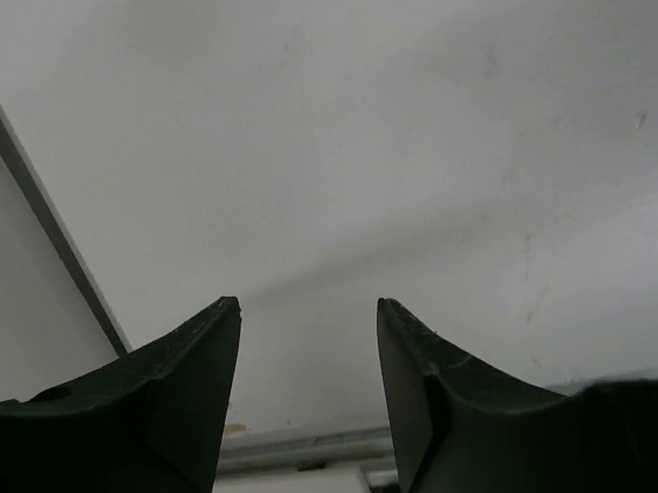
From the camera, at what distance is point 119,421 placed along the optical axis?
64 mm

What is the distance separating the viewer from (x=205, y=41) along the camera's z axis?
0.782 ft

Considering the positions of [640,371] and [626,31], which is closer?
[626,31]

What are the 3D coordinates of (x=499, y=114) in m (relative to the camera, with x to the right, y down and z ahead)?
(0.075, -0.058, 0.205)

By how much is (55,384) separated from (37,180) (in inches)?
6.40

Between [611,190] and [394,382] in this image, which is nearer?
[394,382]

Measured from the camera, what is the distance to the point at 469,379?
8.0cm

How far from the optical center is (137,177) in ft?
0.917

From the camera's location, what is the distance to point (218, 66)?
9.47 inches

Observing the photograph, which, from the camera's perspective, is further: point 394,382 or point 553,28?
point 553,28

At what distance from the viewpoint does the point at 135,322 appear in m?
0.319

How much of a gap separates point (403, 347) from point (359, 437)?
0.694 ft

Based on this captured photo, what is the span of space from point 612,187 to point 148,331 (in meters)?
0.288

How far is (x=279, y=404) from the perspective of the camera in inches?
11.77

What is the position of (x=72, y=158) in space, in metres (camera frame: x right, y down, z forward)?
(-0.164, -0.056, 0.291)

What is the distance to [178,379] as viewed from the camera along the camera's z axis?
0.293 ft

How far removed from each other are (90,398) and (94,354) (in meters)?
0.372

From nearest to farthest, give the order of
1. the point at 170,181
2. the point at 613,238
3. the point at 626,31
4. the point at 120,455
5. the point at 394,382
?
the point at 120,455 < the point at 394,382 < the point at 626,31 < the point at 613,238 < the point at 170,181

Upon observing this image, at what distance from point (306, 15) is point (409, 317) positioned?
0.534ft

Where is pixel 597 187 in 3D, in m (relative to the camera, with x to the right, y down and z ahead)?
(0.117, -0.026, 0.201)

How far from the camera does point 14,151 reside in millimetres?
350

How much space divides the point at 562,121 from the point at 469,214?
5.6cm

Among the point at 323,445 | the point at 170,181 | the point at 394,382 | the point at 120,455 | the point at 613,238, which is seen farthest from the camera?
the point at 323,445
